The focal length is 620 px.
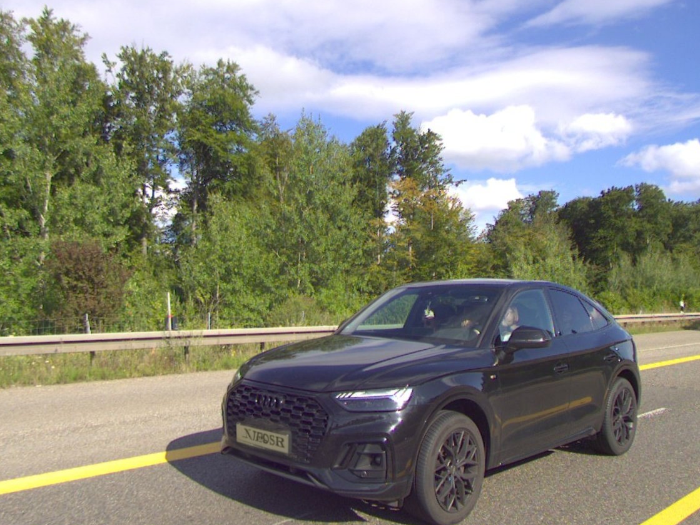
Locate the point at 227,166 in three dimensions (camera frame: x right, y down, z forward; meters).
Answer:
(-12.06, -9.06, 60.06)

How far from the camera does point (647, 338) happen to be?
22.4 meters

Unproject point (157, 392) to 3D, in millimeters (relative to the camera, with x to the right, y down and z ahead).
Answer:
(-2810, 1817, 8729)

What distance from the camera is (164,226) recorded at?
6144cm

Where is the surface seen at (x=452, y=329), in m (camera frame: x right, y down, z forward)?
(0.96, 0.62, 6.03)

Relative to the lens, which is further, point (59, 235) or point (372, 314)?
point (59, 235)

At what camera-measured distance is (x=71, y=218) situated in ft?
63.7

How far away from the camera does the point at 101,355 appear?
35.0ft

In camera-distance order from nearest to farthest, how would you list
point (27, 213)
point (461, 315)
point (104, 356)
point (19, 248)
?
point (461, 315) < point (104, 356) < point (27, 213) < point (19, 248)

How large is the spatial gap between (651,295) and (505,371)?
2440 inches

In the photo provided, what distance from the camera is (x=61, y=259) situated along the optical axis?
1764 cm

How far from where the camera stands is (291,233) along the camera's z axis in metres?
30.5

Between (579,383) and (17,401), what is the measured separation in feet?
22.2

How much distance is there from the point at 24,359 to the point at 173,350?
102 inches

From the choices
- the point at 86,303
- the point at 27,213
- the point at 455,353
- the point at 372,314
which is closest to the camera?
the point at 455,353

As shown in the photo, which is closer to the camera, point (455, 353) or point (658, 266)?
point (455, 353)

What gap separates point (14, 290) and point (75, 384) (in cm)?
1471

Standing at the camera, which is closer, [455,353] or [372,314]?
[455,353]

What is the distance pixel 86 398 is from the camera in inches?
317

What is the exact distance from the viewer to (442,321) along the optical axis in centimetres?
625

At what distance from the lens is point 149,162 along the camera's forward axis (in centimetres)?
5767

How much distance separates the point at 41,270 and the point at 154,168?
1422 inches

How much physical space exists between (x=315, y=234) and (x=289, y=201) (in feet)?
8.36
